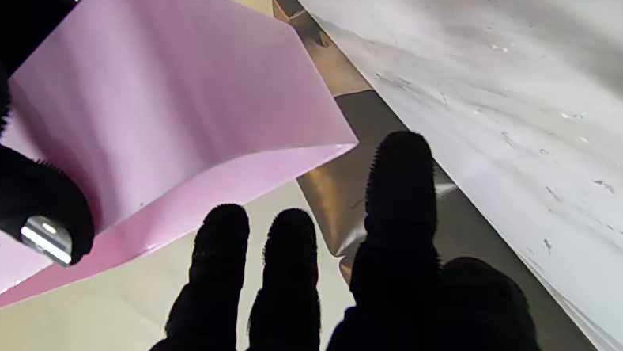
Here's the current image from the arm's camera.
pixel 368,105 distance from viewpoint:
68 cm
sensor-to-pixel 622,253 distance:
29 cm
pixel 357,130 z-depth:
66 cm
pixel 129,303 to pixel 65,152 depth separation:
49 cm
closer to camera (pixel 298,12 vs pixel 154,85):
Pixel 154,85
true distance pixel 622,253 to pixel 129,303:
57 cm
